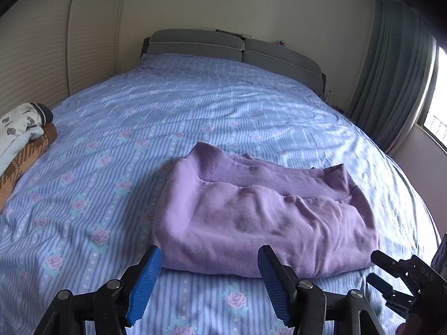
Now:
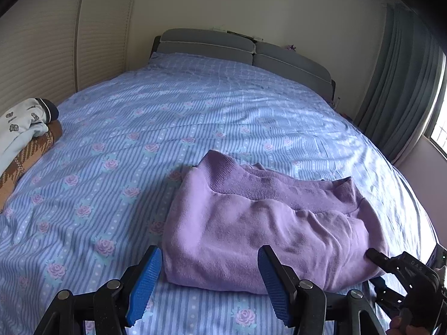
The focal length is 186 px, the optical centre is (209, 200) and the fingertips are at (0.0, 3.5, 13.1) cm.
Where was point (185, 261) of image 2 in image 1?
[173, 244]
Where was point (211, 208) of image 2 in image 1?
[199, 195]
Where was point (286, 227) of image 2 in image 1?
[273, 211]
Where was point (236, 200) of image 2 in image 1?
[223, 188]
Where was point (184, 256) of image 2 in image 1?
[171, 239]
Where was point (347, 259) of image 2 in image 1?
[337, 244]
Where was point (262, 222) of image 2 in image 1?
[248, 206]
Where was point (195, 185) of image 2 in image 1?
[184, 175]
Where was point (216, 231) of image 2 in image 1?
[204, 217]
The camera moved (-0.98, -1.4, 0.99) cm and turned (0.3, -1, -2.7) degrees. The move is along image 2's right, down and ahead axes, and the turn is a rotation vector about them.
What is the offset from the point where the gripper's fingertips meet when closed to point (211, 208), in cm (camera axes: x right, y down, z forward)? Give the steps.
Match in image 1: (199, 195)
Lens distortion: small
Without the rotation = (199, 195) rotated by (-0.3, 1, 2.7) degrees = (202, 196)
Shift in y = 196 - 208 = -12 px
Pixels from centre = 196 - 200 = -4 px
Depth = (focal length * move down - pixels from centre * move ahead) / shift = (186 * (-1.4) - (-4) * 0.99) / (-12) = (-260.4 - (-3.96)) / (-12) = -256.44 / (-12) = 21.4 cm
Right of the camera = (x - centre x) * depth / focal length = (211 - 209) * 21.4 / 186 = 0.2 cm
Down from the camera = (y - centre y) * depth / focal length = (208 - 200) * 21.4 / 186 = 0.9 cm
From the fingertips = (right, down, depth) - fingertips = (0.2, 0.9, 21.4) - (0.0, 3.5, 13.1) = (0.2, -2.6, 8.3) cm
Between the fingers? no
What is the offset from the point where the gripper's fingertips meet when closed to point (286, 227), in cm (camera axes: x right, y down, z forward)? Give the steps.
Match in image 1: (273, 211)
Lens distortion: too large to triangulate
Depth by eye: about 18.9 cm
Right of the camera: about 8.5 cm
Down from the camera: about 2.9 cm
From the fingertips = (right, down, depth) - fingertips = (8.5, 2.9, 18.9) - (0.0, 3.5, 13.1) = (8.5, -0.6, 5.8) cm
Between the fingers? no
